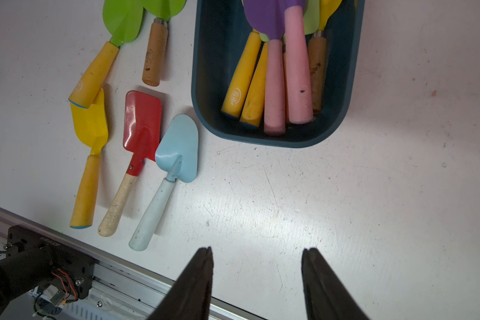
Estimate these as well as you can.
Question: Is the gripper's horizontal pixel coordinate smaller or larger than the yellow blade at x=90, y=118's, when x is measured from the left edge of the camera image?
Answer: larger

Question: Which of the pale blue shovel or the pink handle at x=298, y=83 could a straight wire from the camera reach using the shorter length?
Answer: the pink handle

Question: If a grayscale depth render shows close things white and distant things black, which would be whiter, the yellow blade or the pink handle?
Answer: the pink handle

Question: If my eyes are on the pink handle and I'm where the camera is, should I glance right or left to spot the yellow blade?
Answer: left

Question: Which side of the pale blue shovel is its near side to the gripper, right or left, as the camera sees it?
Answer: right

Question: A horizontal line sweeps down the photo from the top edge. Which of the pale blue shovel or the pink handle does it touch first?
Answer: the pink handle

